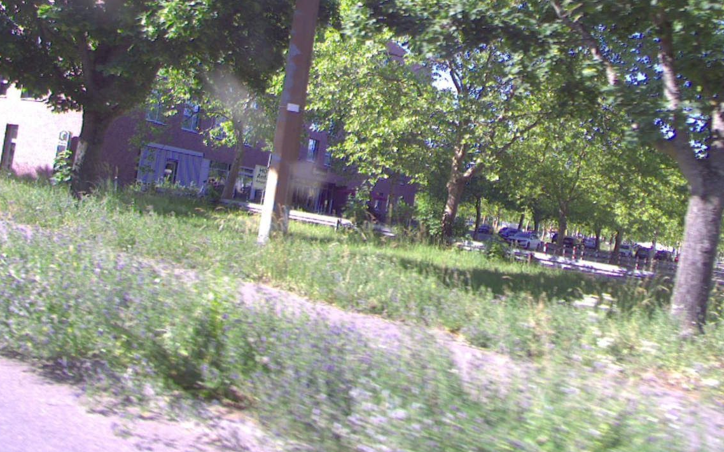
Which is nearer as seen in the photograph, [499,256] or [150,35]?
[150,35]

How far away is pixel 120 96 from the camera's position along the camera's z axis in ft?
42.4

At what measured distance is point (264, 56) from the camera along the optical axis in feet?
42.7

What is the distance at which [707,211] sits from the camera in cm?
722

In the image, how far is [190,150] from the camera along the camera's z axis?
149 feet

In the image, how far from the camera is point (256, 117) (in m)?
32.9

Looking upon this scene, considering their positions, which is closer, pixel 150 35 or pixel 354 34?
pixel 354 34

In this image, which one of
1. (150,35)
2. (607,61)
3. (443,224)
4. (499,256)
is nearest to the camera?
(607,61)

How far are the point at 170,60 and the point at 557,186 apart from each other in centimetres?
2501

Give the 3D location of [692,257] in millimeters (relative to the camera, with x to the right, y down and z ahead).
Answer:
(3903, 357, 7329)

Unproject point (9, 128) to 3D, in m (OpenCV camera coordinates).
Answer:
(-22.34, -6.04, 40.30)

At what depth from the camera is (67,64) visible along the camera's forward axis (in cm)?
1442

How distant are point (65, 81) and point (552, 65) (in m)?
9.99

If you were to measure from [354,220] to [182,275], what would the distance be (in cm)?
1596

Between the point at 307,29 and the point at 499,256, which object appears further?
the point at 499,256

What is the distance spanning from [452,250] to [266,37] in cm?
1144

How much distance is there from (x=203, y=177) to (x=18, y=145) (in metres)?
12.4

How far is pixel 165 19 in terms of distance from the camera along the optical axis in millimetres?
9174

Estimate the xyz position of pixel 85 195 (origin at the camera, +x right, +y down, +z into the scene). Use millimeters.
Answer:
(-5942, -651, 13690)

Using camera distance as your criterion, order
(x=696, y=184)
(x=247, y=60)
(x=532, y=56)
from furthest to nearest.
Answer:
1. (x=247, y=60)
2. (x=532, y=56)
3. (x=696, y=184)

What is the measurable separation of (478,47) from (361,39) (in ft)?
5.07

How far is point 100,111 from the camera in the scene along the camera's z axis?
43.8 feet

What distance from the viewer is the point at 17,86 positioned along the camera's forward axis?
40.1 feet
